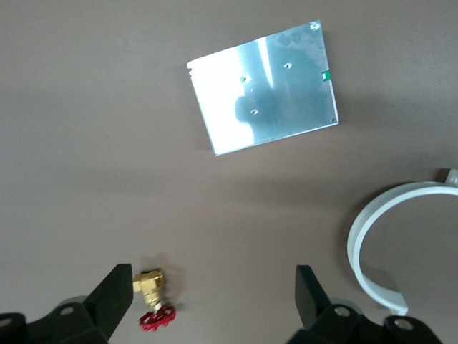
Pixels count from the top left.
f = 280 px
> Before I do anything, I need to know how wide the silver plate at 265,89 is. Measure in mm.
129
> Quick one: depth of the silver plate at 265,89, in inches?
10.7
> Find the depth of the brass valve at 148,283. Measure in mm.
379
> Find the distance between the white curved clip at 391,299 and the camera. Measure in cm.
34.5
